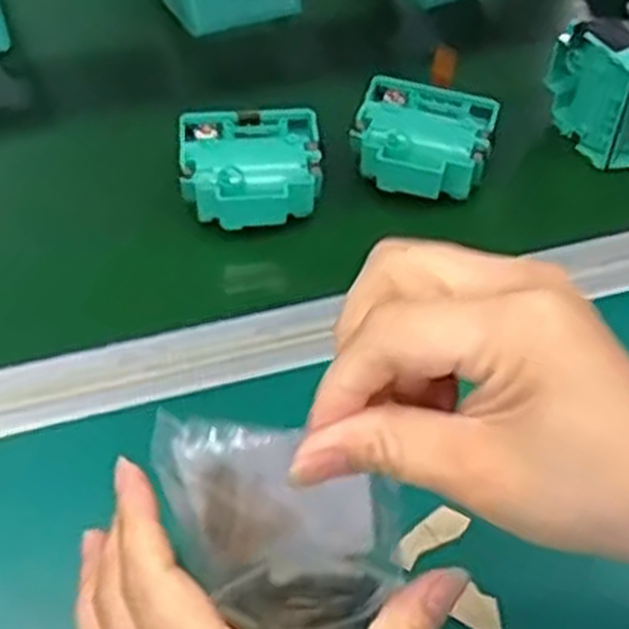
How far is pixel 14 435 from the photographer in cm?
44.4

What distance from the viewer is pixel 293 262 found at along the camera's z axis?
1.845 feet

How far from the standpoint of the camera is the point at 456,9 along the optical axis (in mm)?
645

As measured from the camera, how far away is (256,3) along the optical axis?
23.72 inches

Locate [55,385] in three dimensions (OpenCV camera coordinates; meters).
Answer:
(-0.119, 0.032, 0.460)

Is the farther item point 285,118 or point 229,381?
point 285,118

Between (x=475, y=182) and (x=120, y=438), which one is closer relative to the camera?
(x=120, y=438)

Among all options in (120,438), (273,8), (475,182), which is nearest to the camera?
(120,438)

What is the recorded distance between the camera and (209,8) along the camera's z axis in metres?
0.599

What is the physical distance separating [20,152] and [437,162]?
9.74 inches

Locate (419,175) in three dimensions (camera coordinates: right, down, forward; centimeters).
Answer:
(5.6, -7.5, 51.8)

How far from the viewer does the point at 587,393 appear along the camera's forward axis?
26.4 cm

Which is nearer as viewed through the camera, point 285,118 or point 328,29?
point 285,118

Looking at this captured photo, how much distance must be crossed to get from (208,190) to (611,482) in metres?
0.289

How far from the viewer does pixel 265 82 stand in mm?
619

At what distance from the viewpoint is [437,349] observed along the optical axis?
0.267 metres

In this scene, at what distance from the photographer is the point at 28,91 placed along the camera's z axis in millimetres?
595

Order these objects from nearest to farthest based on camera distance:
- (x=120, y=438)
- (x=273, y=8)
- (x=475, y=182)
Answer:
(x=120, y=438) < (x=475, y=182) < (x=273, y=8)

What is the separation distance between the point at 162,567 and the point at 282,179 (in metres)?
0.236

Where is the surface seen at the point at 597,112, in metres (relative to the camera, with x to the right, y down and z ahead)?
(0.161, -0.115, 0.546)

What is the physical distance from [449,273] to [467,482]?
59mm

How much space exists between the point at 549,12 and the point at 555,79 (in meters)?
0.094

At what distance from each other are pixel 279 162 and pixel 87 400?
155mm
